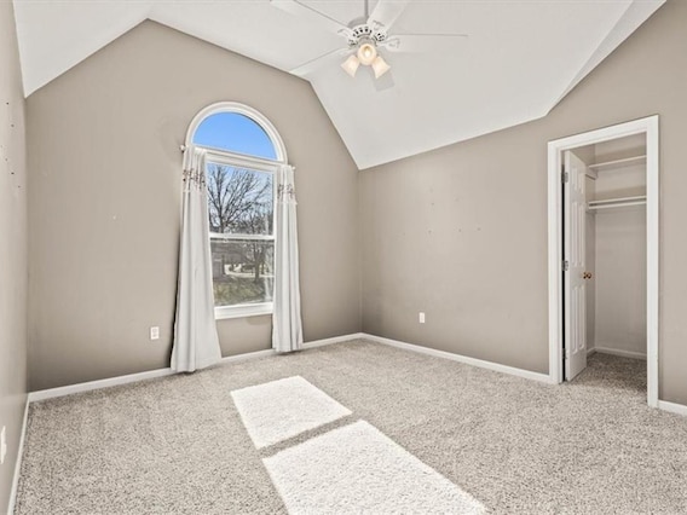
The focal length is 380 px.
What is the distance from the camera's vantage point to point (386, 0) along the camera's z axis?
7.23ft

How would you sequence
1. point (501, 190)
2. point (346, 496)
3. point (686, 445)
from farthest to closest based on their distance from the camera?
point (501, 190) > point (686, 445) > point (346, 496)

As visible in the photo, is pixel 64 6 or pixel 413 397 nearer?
pixel 64 6

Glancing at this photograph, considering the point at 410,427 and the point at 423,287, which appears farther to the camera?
the point at 423,287

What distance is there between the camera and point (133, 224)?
11.6 ft

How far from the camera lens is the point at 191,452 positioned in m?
2.24

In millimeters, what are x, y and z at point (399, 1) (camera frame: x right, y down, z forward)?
(326, -1473, 2191)

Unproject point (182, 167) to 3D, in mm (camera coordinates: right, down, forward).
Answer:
(-1575, -883, 3801)

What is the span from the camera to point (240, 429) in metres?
2.53

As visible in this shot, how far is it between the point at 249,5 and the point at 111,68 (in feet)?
4.36

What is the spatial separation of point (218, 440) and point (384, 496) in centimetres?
113

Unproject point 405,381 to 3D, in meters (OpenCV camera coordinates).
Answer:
(0.57, 1.12, 3.43)

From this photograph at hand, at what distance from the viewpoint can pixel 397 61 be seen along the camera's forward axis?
3661 millimetres

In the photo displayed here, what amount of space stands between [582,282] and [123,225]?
14.3 feet

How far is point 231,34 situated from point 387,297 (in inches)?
133

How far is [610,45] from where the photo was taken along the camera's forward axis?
2825 mm

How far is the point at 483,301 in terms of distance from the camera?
3.85m

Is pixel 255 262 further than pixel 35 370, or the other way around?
pixel 255 262

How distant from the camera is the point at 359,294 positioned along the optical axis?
17.4 ft

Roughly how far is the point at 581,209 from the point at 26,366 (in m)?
4.81

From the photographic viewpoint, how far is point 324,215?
4.93m

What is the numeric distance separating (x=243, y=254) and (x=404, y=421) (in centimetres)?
261

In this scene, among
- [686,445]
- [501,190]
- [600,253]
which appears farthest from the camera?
[600,253]
